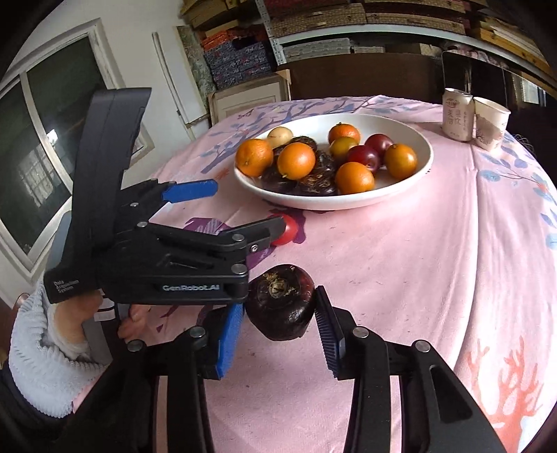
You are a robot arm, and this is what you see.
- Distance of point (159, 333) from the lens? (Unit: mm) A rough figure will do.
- 160 mm.
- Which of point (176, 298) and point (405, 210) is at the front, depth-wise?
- Point (176, 298).
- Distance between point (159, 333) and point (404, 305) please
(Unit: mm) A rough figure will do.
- 204 mm.
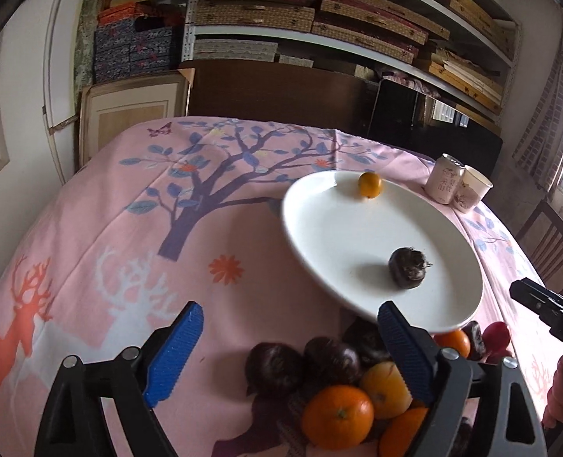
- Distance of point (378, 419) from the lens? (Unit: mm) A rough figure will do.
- 125 mm.
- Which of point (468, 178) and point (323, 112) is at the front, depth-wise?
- Point (468, 178).
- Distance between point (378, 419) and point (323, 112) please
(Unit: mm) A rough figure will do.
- 1160 mm.
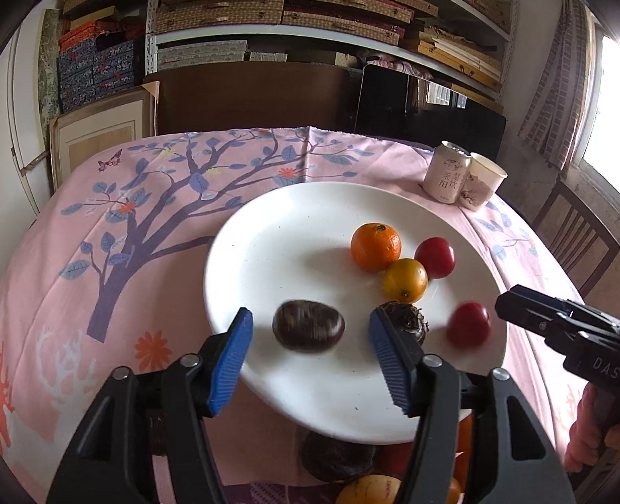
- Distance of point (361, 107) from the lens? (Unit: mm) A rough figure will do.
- 900 mm.
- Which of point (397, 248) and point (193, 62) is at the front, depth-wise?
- Point (397, 248).
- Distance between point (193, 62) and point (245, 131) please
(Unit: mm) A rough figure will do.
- 724 mm.
